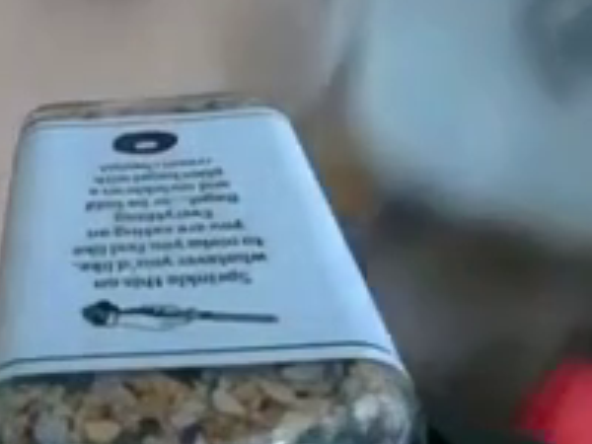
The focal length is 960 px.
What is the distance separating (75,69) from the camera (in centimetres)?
37.1

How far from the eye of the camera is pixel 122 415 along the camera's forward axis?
0.09 meters

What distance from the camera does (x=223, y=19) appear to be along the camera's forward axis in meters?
0.40

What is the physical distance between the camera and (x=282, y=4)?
1.330ft

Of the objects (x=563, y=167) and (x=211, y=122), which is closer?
(x=211, y=122)

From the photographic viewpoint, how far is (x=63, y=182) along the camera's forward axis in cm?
12.9

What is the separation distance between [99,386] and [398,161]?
0.25 metres

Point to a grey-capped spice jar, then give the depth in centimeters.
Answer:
[193, 347], 9.4 centimeters

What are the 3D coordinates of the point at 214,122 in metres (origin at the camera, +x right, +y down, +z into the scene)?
(-0.013, -0.015, 0.150)

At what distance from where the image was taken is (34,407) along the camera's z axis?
85 mm

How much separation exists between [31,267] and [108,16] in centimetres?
28.9

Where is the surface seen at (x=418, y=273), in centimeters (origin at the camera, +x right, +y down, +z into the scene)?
(4.7, 2.1, 40.9)

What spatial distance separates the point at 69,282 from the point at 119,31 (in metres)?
0.29

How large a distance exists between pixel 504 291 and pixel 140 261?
330 millimetres

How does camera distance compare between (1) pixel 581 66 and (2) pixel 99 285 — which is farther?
(1) pixel 581 66

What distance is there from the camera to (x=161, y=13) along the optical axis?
0.39 metres

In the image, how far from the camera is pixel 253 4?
40.1 centimetres

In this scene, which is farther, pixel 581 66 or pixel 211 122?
pixel 581 66
